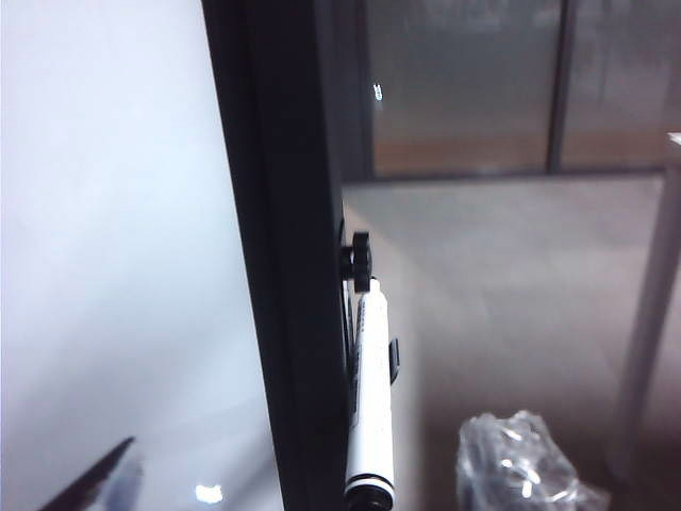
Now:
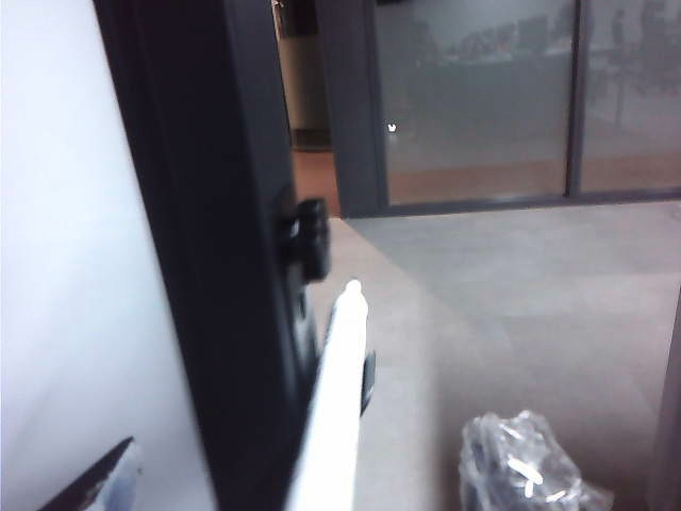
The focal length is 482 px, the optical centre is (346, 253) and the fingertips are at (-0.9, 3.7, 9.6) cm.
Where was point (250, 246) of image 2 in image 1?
[323, 270]
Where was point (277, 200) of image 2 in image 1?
[342, 237]
